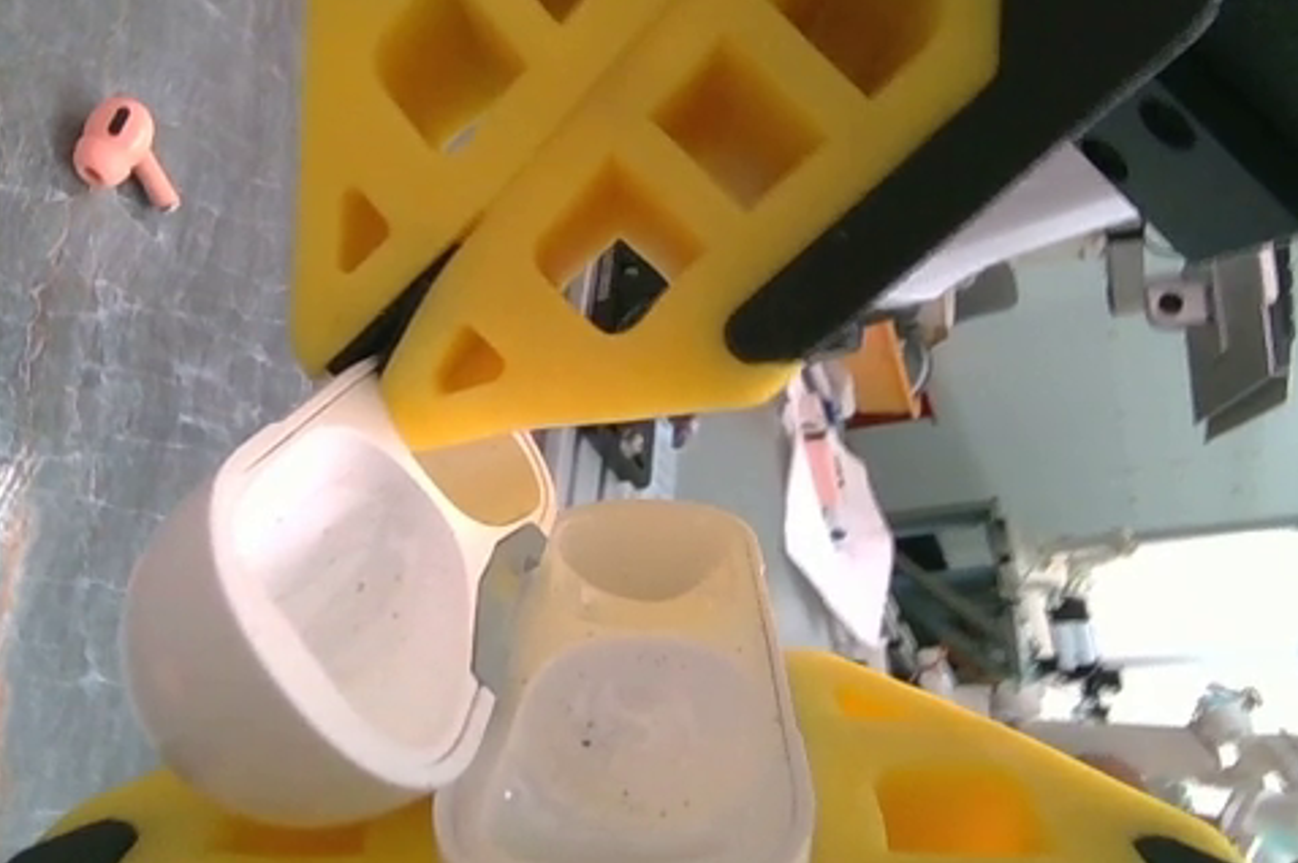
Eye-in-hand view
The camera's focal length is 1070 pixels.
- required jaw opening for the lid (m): 0.020
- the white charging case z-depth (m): 0.058
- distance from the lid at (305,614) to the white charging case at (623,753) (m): 0.019
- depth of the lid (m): 0.057
